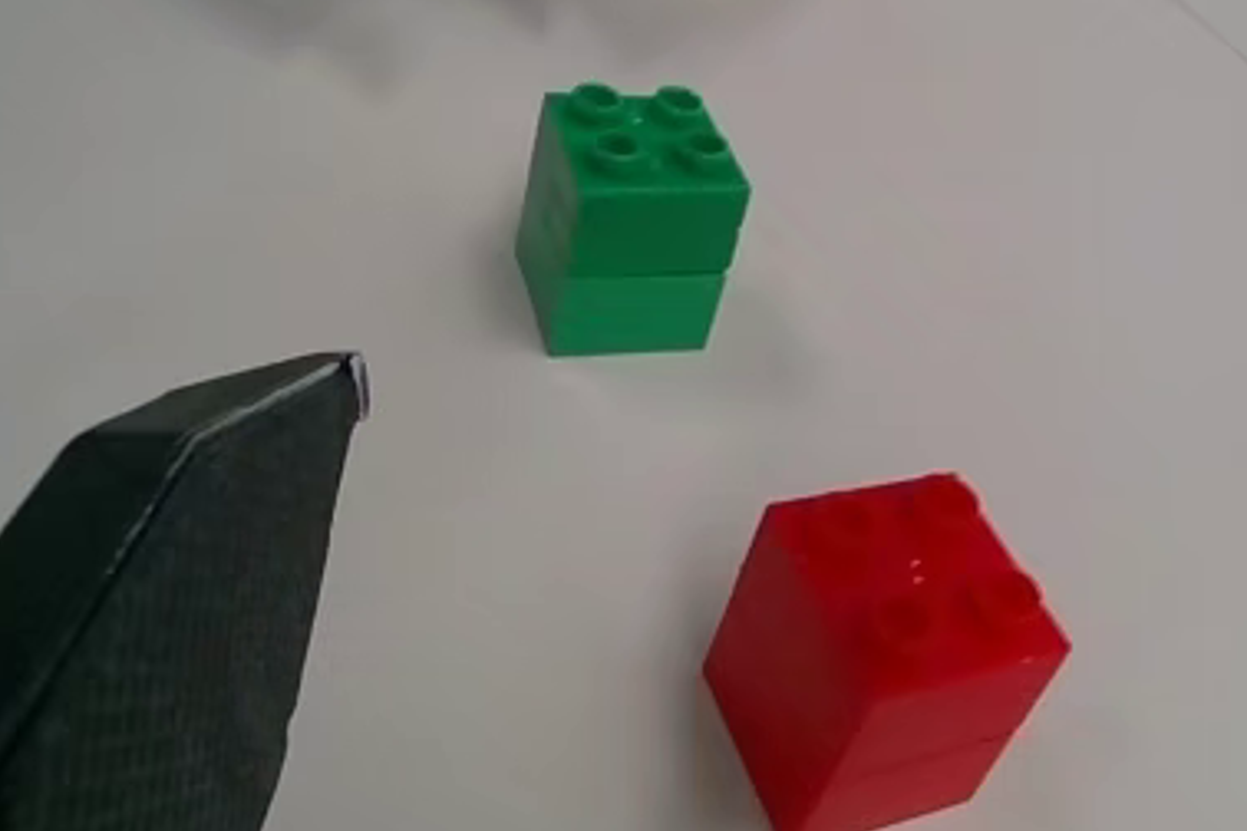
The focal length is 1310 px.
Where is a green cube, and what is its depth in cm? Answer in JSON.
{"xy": [635, 176], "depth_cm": 22.2}
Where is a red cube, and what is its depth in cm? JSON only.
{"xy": [882, 647], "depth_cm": 15.7}
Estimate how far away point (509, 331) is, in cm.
23.8
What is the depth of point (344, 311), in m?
0.231
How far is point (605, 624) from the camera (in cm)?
19.5
